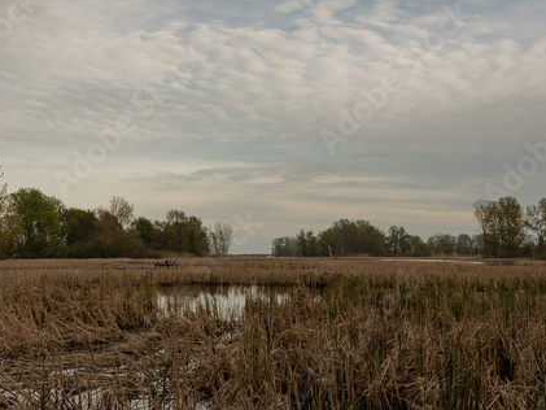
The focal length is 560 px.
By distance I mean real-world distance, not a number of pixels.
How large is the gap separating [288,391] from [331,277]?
20.3 m

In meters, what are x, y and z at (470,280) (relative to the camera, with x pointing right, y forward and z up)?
(6.66, 20.02, -2.42)

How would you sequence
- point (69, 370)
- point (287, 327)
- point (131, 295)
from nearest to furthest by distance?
1. point (69, 370)
2. point (287, 327)
3. point (131, 295)

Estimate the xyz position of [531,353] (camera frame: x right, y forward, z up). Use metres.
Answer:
(2.98, 7.01, -1.66)

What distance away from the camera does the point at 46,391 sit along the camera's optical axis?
6064 millimetres

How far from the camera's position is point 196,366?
807cm

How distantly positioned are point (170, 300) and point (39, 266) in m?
21.0

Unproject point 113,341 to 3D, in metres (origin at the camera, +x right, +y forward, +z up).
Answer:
(-3.07, 11.08, -2.52)

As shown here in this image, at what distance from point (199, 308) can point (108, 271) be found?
15.4 metres

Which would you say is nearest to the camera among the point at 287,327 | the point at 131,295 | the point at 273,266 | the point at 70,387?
the point at 70,387

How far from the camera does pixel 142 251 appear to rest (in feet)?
240

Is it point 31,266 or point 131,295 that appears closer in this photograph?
point 131,295

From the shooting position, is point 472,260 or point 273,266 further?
point 472,260

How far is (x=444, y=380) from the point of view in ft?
20.2

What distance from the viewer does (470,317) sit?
9646 mm

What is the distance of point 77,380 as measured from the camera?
6.44m

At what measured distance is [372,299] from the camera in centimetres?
1361

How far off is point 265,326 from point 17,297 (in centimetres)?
782

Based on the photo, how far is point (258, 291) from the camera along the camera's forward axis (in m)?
22.4

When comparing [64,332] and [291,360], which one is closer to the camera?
[291,360]

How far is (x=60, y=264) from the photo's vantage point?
41.3 meters

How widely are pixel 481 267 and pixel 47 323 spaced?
89.2 ft

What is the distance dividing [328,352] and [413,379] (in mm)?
1328
